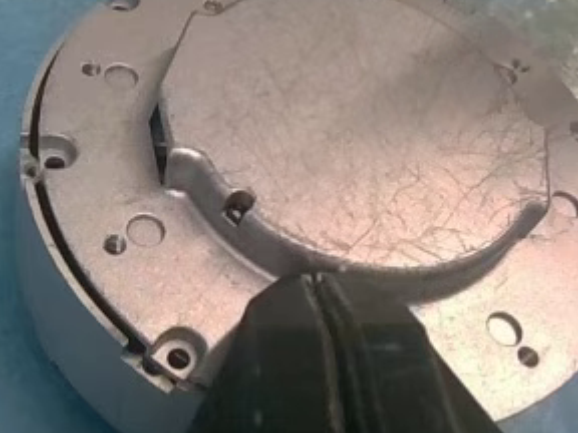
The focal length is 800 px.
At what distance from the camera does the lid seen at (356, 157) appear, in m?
Estimated at 0.12 m.

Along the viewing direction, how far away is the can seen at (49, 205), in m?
Looks like 0.11 m.

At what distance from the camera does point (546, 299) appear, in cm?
Looks like 12 cm.

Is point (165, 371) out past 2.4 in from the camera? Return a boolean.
true

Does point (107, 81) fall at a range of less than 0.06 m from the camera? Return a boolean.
false

